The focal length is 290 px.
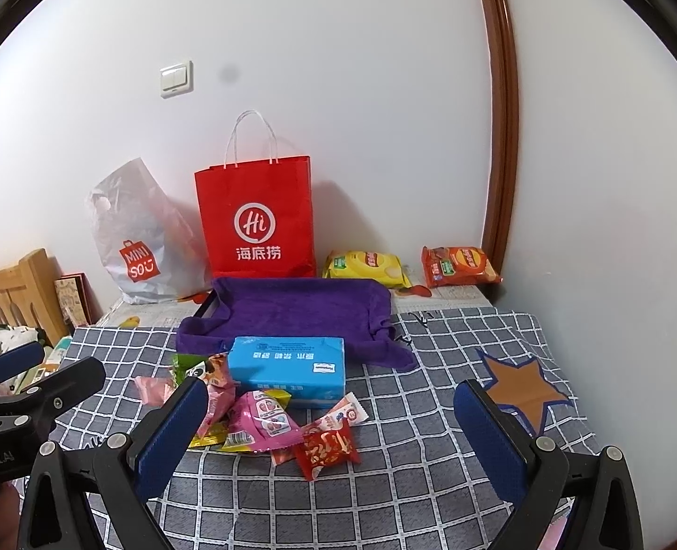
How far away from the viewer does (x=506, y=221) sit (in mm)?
650

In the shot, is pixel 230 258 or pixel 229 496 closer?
pixel 229 496

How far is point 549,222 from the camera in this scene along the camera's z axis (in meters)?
0.492

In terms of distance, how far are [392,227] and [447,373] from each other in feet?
1.317

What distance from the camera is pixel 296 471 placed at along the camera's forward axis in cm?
25.2

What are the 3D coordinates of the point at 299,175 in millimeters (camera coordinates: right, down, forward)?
(-70, -183, 507)

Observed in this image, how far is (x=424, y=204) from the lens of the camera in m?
0.673

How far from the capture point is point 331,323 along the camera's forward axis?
498 millimetres

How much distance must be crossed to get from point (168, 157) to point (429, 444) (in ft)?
2.505

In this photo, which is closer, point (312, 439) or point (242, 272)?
point (312, 439)

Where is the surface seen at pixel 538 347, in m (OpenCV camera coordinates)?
(0.399, 0.135, 0.460)

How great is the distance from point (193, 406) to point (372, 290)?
0.486m

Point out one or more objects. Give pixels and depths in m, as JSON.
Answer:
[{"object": "yellow chip bag", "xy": [365, 266], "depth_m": 0.624}, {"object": "orange chip bag", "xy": [459, 266], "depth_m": 0.640}, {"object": "red packet", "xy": [327, 449], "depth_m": 0.261}, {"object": "blue tissue pack", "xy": [288, 369], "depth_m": 0.330}]

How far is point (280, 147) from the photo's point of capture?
0.592 metres

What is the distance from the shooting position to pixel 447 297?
59.2 cm

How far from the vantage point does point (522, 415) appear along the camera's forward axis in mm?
296

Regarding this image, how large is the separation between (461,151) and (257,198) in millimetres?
492

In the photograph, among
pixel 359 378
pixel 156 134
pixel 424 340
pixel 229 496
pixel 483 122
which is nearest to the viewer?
pixel 229 496
